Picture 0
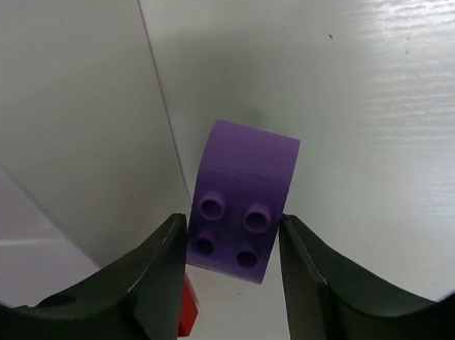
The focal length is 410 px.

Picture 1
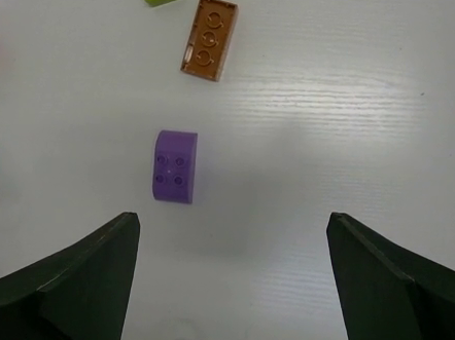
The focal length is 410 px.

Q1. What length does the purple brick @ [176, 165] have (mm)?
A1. 59 millimetres

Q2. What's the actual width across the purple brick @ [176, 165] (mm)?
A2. 34 millimetres

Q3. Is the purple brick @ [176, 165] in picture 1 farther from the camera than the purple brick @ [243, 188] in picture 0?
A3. Yes

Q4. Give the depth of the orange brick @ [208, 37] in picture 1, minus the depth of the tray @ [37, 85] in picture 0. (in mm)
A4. 226 millimetres

